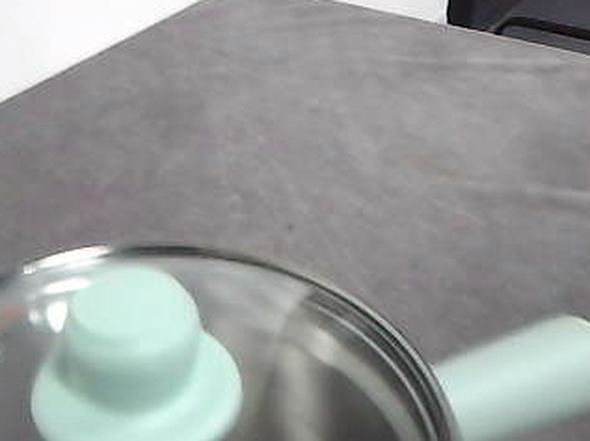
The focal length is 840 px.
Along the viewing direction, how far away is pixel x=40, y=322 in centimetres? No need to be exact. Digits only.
26
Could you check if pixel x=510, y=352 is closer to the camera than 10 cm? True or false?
false
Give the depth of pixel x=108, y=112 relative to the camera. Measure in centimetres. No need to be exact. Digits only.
66
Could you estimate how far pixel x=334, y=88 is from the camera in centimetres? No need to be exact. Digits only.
71
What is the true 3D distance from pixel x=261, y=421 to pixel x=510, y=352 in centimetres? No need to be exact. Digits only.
8
